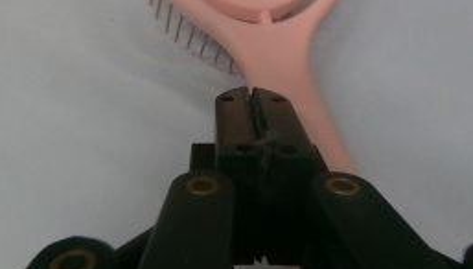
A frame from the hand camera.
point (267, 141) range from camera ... 8.1 centimetres
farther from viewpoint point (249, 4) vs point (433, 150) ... point (433, 150)
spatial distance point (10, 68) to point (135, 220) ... 7.1 centimetres
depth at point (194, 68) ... 14.2 centimetres
